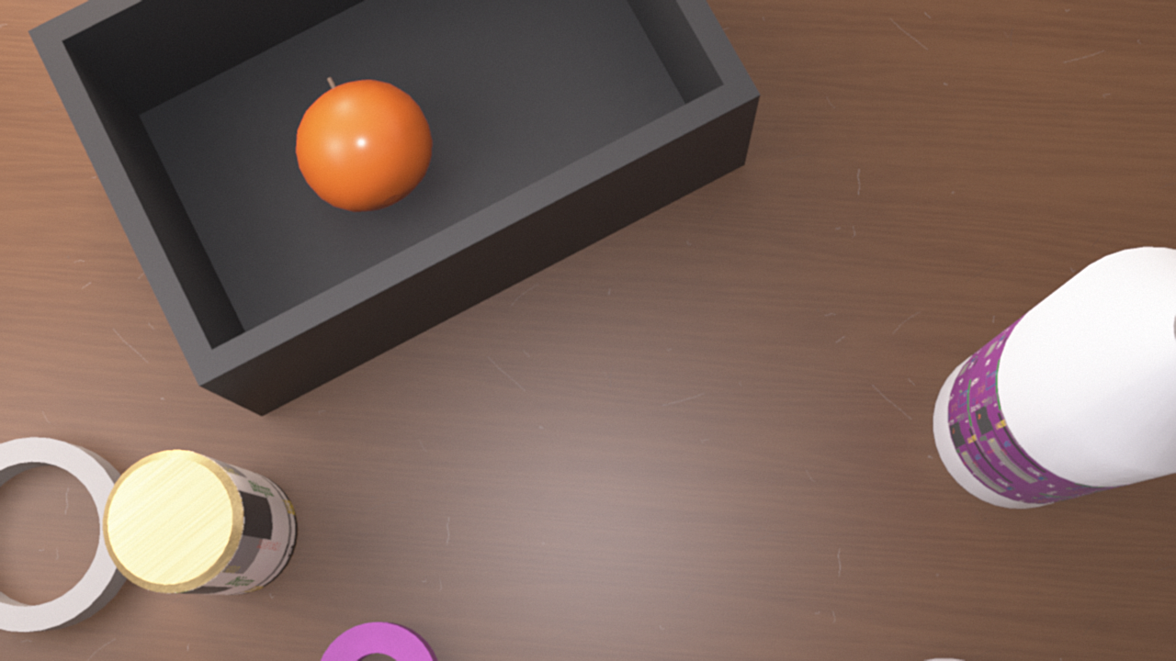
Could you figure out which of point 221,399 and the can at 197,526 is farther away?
Point 221,399
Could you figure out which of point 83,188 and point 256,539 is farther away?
Point 83,188
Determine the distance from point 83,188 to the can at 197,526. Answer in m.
0.26m
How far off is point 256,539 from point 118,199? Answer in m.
0.18m
